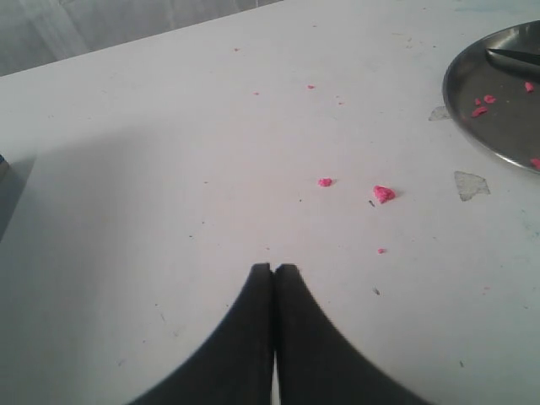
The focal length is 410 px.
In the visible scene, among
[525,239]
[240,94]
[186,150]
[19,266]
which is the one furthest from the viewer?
[240,94]

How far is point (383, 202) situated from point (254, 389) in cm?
26.5

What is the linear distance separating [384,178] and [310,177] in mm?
59

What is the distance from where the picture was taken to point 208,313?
270mm

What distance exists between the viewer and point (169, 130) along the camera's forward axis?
442 mm

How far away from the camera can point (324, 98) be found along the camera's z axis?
1.412 feet

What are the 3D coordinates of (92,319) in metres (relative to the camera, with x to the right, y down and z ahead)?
(-0.120, 0.092, 0.284)

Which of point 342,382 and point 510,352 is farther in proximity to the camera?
point 510,352

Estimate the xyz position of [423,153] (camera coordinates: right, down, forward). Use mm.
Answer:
(127, -25, 342)

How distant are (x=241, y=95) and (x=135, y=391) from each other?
1.038 ft

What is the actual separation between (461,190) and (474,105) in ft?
0.340

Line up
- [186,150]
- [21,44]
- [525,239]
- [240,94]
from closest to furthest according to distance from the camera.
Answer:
[525,239], [186,150], [240,94], [21,44]

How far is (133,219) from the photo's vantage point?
0.349 m

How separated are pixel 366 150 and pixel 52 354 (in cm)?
27.7

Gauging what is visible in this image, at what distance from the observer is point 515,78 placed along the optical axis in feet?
1.267

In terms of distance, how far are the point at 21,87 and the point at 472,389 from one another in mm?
646

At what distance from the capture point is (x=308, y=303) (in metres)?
0.092

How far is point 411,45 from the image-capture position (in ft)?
1.549

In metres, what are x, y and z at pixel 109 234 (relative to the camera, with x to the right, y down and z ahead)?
(-0.131, 0.041, 0.342)

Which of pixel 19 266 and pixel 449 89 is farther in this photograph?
pixel 449 89

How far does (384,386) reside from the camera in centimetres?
6.3

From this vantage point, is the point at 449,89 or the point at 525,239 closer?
the point at 525,239

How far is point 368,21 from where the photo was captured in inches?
21.13
